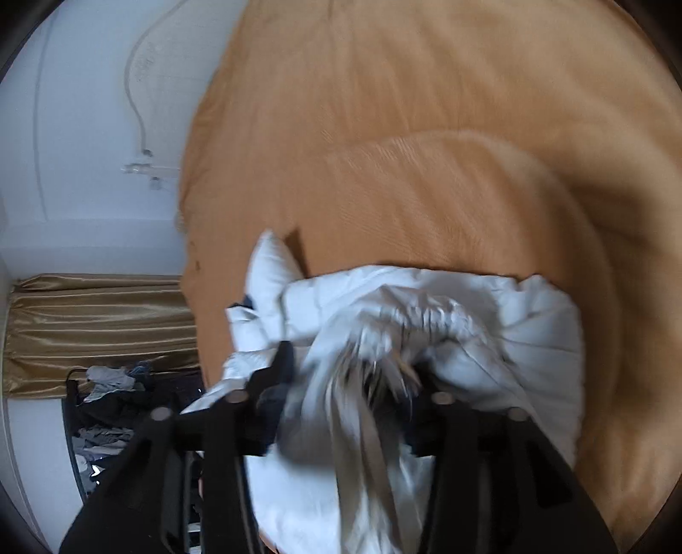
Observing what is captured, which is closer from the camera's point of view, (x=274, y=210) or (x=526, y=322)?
(x=526, y=322)

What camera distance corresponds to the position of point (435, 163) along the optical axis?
0.513ft

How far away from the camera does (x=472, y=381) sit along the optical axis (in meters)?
0.098

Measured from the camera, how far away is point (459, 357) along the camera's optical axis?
0.342ft

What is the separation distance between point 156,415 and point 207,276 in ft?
2.840

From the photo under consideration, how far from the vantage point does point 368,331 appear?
11.0 centimetres

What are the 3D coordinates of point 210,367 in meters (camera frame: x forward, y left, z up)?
(0.830, 0.454, -0.295)

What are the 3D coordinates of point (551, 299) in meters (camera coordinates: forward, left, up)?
(0.095, -0.100, -0.007)

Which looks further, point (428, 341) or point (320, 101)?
point (320, 101)

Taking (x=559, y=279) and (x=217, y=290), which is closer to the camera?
(x=559, y=279)

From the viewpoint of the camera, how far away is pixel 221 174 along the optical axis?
0.732 meters

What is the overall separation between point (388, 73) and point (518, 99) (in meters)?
0.130

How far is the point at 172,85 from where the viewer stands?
0.904 m

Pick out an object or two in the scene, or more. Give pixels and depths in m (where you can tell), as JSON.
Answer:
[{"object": "jacket", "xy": [533, 333], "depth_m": 0.097}, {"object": "gold pleated curtain", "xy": [94, 333]}]

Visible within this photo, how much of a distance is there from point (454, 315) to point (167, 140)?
1.767 metres

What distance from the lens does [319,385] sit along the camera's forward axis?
100mm

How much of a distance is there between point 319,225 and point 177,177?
1734 mm

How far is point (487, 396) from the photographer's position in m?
0.093
